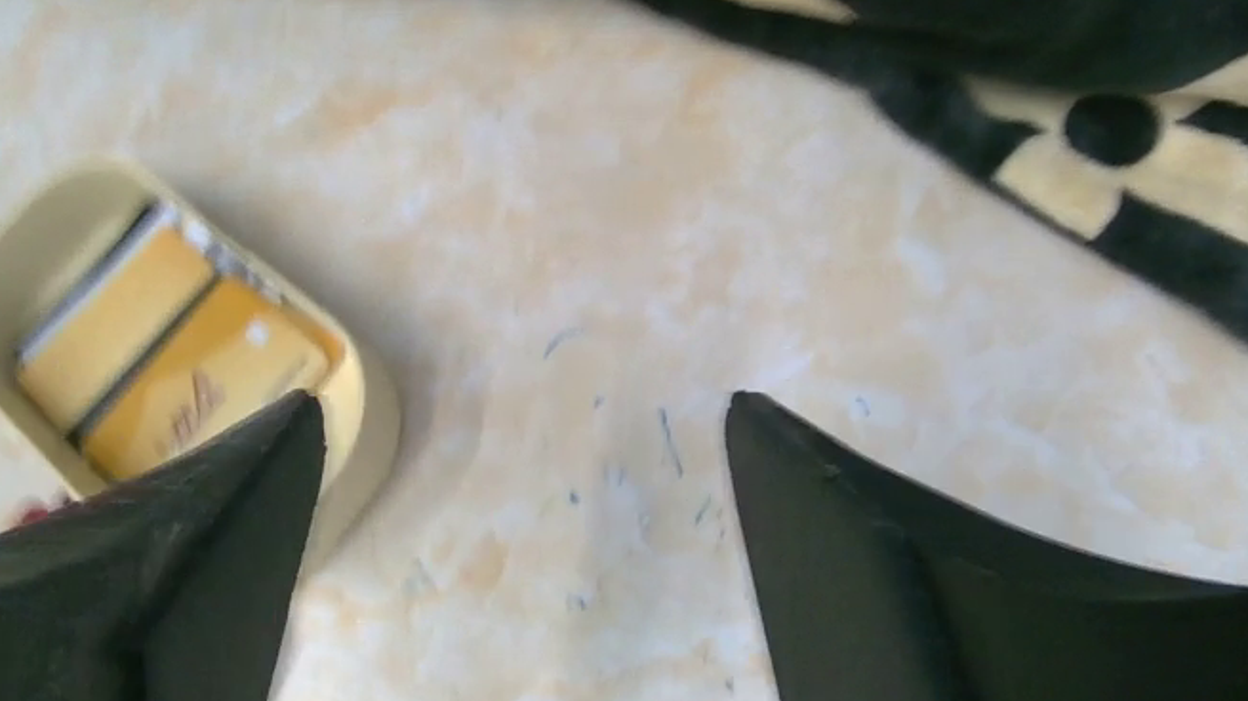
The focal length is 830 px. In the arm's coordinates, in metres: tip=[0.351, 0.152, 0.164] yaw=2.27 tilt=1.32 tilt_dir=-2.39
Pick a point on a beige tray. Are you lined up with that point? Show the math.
Beige tray: at (71, 221)
Spot straight below the gripper: (625, 537)
Offset right in the picture ≈ -0.227 m
Offset up in the picture ≈ 0.131 m
Picture right, in the arm's axes = (cos(yaw), sin(yaw)) = (cos(2.27), sin(2.27)) = (-0.644, 0.765)
Picture up, in the arm's axes = (-sin(yaw), cos(yaw)) = (-0.765, -0.644)
Move = offset right × picture right + offset up × picture up = -0.227 × (-0.644, 0.765) + 0.131 × (-0.765, -0.644) = (0.046, -0.258) m
New position = tip + move = (0.351, 0.152) + (0.046, -0.258) = (0.397, -0.106) m
Length of the move = √(0.046² + (-0.258)²) = 0.262 m
Lined up (within 0.02 m)? 0.262 ≥ 0.02, so no
